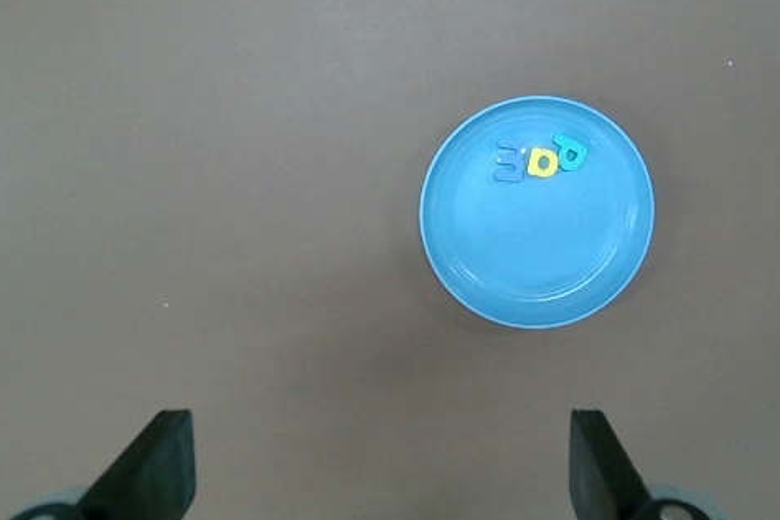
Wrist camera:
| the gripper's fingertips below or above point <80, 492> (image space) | above |
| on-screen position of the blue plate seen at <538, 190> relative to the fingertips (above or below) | above |
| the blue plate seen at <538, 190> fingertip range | 41 cm |
